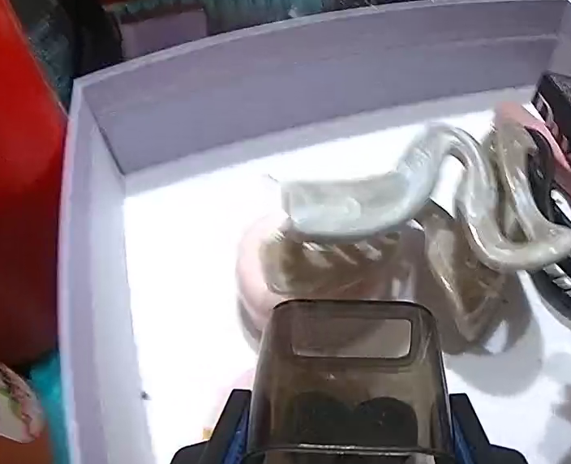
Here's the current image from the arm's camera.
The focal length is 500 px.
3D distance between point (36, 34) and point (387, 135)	17.7 centimetres.
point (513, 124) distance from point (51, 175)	17.2 centimetres.
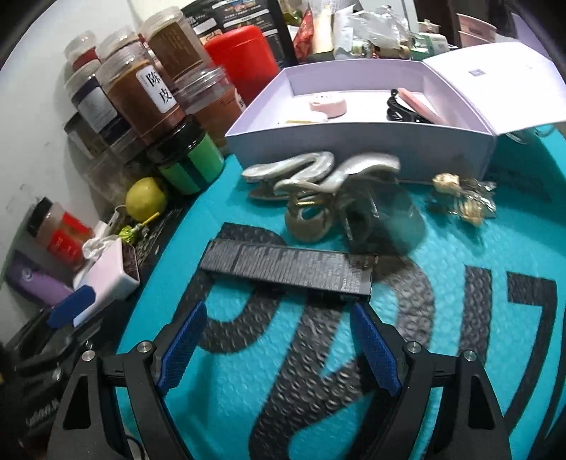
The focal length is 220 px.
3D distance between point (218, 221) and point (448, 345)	20.8 centimetres.
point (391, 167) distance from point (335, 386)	13.9 centimetres.
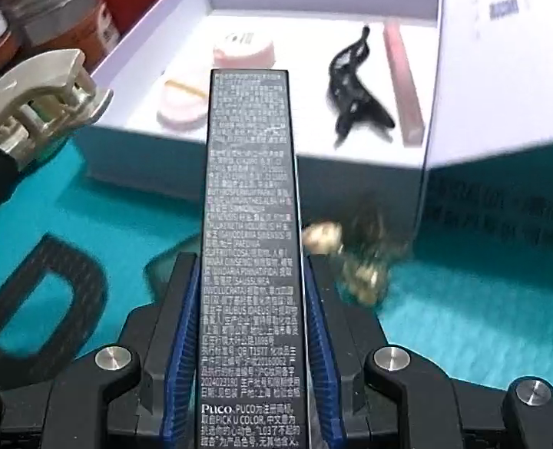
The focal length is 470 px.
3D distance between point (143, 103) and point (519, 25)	27.5 centimetres.
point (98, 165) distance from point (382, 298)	19.9 centimetres.
